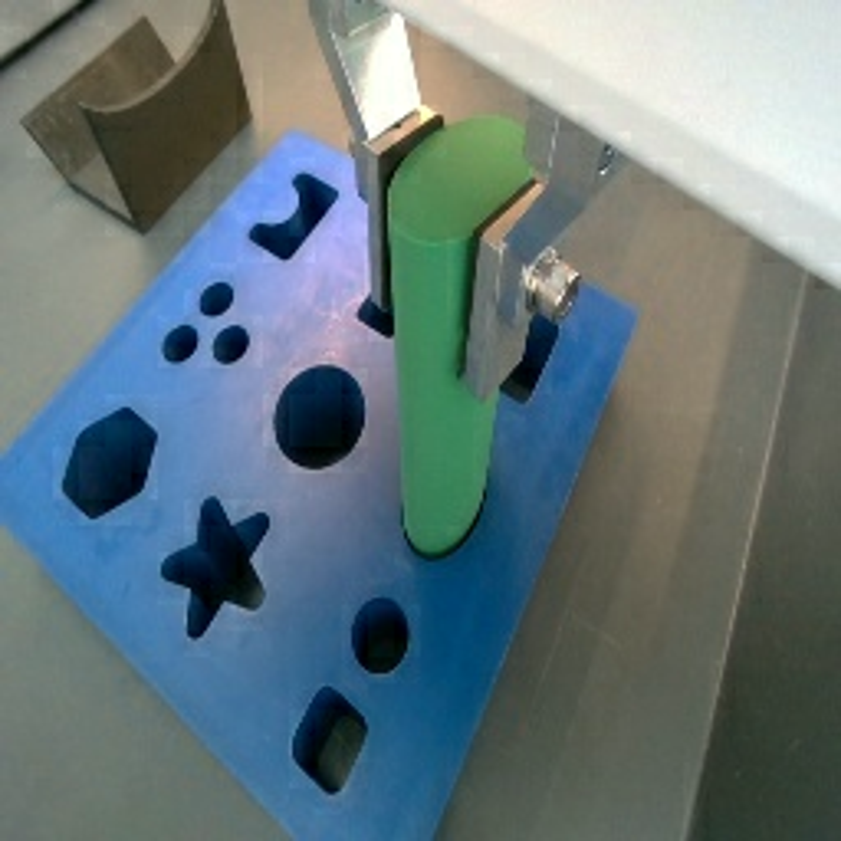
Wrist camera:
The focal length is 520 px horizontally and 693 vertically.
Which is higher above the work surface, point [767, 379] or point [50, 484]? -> point [50, 484]
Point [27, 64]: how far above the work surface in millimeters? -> 0
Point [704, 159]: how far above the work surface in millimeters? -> 207
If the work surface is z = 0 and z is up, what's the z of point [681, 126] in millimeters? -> 208
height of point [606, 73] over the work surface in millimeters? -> 209
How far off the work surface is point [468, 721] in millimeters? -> 50
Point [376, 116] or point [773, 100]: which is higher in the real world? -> point [773, 100]
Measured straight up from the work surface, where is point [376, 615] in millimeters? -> 37
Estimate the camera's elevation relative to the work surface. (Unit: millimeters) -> 251
